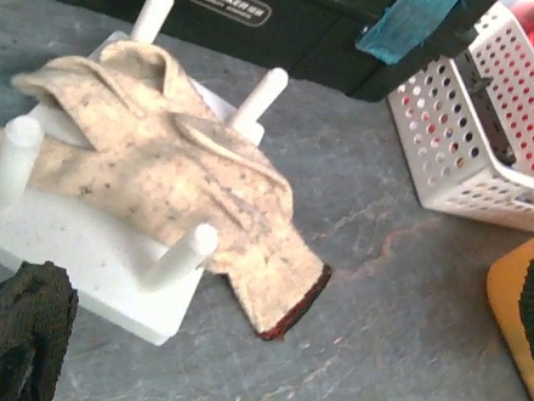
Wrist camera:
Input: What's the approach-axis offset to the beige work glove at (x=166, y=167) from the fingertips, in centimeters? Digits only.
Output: 16.0
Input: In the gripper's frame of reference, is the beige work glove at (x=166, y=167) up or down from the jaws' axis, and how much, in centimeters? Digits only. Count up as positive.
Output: -5.5
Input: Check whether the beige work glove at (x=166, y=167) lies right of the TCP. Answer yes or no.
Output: No.
